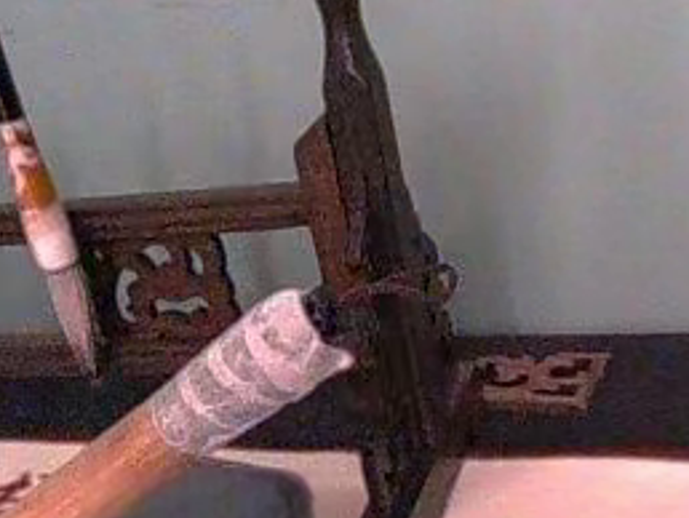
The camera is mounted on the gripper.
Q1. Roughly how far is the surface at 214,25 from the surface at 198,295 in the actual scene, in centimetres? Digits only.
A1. 14.0

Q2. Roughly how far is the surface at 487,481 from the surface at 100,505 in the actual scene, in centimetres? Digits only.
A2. 17.9

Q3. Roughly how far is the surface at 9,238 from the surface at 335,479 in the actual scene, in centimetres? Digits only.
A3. 12.7

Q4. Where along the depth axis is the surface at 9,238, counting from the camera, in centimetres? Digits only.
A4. 33.9

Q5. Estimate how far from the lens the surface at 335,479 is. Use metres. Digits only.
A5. 0.353

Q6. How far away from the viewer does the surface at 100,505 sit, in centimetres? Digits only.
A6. 17.7

